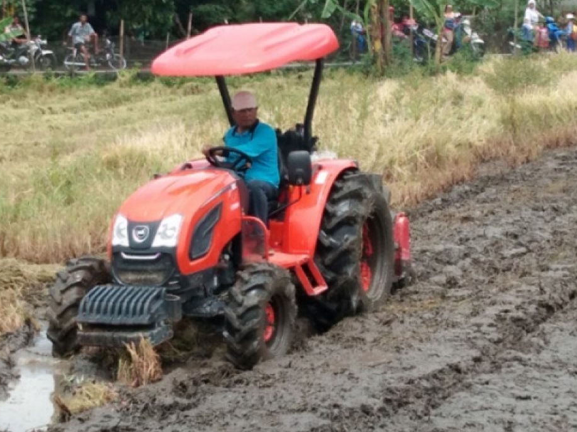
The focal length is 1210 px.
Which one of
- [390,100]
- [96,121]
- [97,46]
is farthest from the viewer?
[97,46]

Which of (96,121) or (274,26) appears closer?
(274,26)

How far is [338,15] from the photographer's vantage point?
3418cm

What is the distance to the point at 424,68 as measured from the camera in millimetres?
23952

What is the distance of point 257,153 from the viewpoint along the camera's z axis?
7.89 meters

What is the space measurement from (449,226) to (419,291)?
2589mm

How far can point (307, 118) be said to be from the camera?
8.42 metres

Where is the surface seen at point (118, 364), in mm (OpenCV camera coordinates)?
(-1020, 892, 7300)

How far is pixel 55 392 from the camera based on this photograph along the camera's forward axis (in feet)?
23.6

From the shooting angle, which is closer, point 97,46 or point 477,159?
point 477,159

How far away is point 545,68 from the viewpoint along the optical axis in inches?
860

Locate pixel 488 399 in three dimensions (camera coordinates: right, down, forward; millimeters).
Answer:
(1058, 975, 6411)

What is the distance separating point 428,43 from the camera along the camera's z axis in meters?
27.4

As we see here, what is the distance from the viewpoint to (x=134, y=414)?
641cm

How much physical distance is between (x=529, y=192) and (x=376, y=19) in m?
11.9

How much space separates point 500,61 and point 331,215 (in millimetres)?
14961

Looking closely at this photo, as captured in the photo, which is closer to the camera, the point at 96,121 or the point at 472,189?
the point at 472,189

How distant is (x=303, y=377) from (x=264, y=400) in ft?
1.55

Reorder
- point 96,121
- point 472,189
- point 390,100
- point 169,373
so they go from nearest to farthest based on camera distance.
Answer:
point 169,373 → point 472,189 → point 390,100 → point 96,121

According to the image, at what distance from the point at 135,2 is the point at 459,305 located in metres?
25.2

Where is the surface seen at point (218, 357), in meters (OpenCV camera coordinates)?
(-0.43, 0.87, 7.50)

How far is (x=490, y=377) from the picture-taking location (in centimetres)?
684

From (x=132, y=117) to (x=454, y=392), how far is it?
17078 millimetres
